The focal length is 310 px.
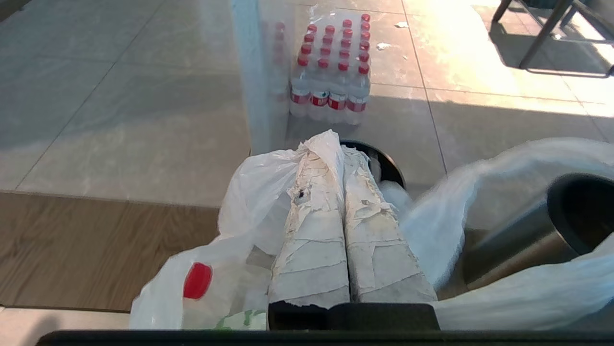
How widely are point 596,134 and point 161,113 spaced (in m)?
1.605

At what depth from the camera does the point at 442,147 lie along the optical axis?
1.053 meters

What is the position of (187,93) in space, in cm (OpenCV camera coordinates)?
(-44.2, -30.6, 114.3)

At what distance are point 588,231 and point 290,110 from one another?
0.845 m

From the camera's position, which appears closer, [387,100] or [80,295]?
[80,295]

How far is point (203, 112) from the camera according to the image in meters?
1.082

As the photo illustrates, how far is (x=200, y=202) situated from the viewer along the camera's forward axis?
0.865 meters

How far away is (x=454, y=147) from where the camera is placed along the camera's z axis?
1054 millimetres

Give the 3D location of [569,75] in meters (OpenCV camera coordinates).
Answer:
(1.191, -0.459, 1.383)

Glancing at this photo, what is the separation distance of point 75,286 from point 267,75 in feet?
2.161

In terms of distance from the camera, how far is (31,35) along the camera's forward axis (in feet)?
4.344

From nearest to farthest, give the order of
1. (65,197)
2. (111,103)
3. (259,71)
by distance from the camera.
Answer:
(259,71) → (65,197) → (111,103)

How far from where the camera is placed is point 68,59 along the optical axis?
1.234 metres

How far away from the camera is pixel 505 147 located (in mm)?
1068

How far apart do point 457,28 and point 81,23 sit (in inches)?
71.90

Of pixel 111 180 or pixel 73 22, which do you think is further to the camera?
pixel 73 22

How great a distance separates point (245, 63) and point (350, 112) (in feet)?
1.959

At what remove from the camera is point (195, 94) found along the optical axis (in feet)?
3.743

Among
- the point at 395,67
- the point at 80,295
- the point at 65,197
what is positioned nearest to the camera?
the point at 80,295

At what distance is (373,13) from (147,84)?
118.0 centimetres

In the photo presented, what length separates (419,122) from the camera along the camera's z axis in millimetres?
1121

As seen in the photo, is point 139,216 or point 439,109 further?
point 439,109

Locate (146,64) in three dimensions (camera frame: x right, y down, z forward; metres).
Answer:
(-0.651, -0.453, 1.242)
